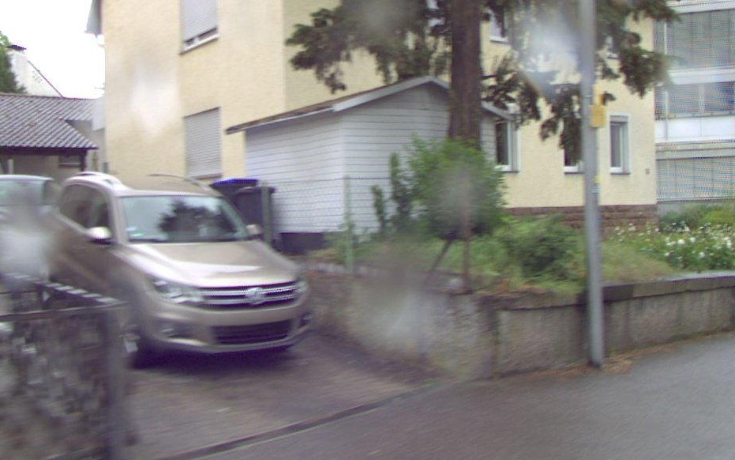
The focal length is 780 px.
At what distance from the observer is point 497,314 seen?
7.34 m

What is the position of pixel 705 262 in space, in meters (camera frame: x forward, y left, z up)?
(12.15, -4.70, -0.44)

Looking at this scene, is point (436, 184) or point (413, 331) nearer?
point (413, 331)

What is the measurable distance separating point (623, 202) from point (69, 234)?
1648 cm

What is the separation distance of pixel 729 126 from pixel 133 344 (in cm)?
3021

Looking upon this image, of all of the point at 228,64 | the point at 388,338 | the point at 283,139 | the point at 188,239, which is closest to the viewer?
the point at 188,239

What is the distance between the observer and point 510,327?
24.3 ft

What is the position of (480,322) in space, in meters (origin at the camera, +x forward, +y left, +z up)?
(7.18, -0.96, -0.79)

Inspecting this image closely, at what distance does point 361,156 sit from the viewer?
10.4m

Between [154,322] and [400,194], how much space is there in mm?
4894

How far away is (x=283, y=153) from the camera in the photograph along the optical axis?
11.3 m

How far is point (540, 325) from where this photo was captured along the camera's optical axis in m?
7.82

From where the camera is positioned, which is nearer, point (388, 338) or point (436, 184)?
point (388, 338)

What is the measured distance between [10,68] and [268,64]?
40.0m

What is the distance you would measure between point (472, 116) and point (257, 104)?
5834mm

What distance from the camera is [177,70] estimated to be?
58.3ft

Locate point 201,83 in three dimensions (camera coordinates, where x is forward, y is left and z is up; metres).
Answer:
(16.89, 3.64, 3.11)

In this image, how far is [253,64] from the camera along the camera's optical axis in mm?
15269

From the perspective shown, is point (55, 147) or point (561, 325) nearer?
point (561, 325)

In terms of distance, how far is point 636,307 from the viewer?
940 cm

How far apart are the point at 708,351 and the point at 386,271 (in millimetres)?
4009

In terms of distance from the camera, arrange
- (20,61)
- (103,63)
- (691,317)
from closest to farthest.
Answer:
(691,317) < (103,63) < (20,61)

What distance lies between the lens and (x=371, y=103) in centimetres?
1049
